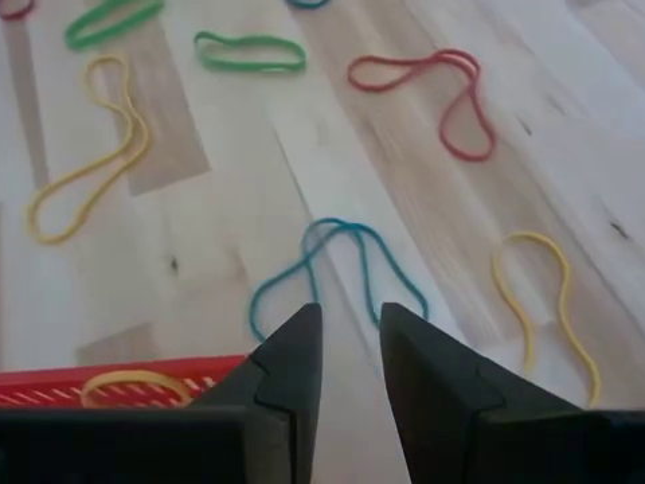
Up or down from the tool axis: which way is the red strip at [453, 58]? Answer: Up.
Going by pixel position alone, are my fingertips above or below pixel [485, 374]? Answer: Above.
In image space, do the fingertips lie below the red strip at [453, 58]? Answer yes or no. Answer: Yes.
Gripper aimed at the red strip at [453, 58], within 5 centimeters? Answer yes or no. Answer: No.
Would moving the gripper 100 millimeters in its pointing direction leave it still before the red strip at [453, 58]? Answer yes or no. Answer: Yes.
